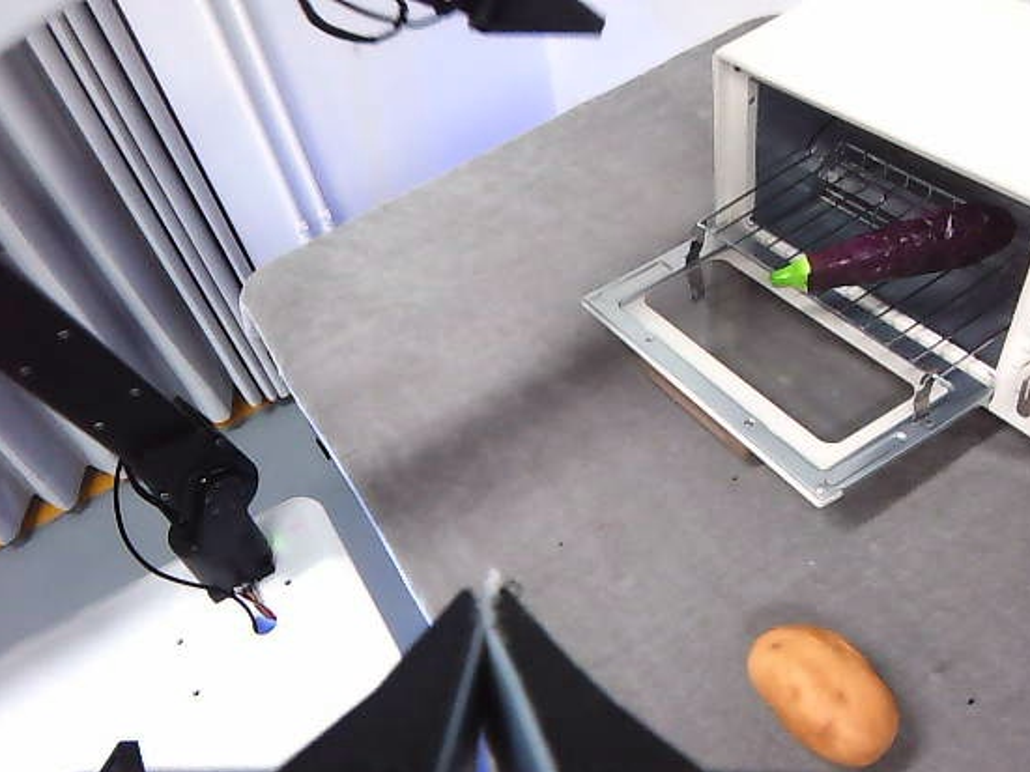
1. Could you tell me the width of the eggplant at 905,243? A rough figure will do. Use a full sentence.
The breadth of the eggplant at 905,243 is about 0.04 m.
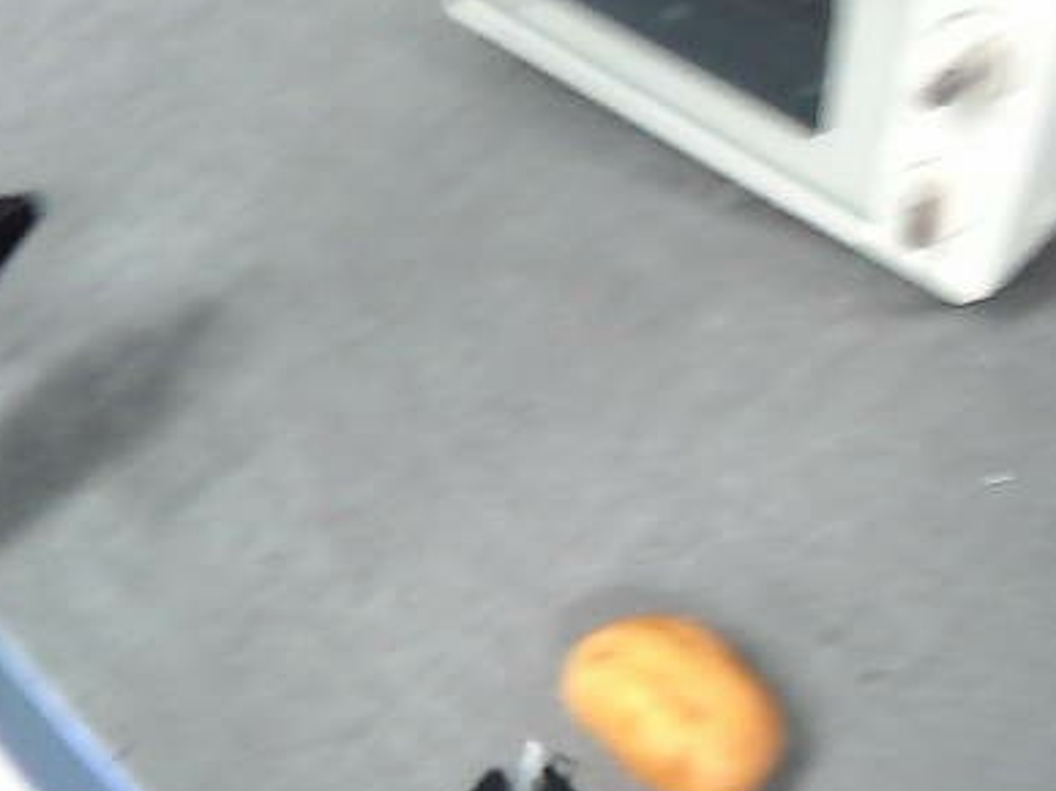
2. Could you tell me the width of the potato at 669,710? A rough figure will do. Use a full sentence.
The breadth of the potato at 669,710 is about 0.06 m.
